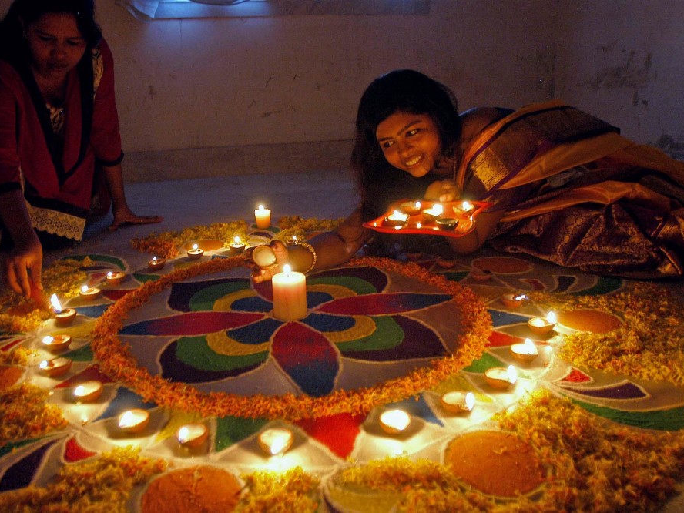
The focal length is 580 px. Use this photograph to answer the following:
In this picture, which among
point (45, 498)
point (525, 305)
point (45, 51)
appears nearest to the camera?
point (45, 498)

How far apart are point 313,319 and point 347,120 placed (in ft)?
11.7

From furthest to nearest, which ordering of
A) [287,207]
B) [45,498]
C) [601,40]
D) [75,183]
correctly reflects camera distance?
[601,40] > [287,207] > [75,183] > [45,498]

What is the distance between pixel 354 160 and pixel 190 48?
297cm

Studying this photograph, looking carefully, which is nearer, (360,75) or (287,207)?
(287,207)

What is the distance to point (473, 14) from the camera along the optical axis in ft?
17.6

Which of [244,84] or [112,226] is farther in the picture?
[244,84]

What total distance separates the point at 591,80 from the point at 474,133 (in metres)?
3.12

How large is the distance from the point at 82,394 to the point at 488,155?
1.76 metres

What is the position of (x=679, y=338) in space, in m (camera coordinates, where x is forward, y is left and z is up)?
(1.82, -1.05, -0.26)

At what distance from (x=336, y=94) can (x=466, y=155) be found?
3.03 m

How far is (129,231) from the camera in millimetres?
3374

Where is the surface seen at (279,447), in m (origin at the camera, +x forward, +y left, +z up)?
(1.34, 0.15, -0.45)

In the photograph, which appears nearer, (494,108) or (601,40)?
(494,108)

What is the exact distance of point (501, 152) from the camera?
2414mm

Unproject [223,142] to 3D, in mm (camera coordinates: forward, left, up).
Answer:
(5128, 1058, 1023)

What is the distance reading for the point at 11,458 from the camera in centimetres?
135

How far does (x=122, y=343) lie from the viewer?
1.95 meters

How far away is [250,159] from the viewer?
5.20 m

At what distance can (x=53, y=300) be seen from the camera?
203 centimetres

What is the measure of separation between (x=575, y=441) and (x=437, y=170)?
58.0 inches

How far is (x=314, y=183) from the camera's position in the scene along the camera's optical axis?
184 inches

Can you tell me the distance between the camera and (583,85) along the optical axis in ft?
17.0
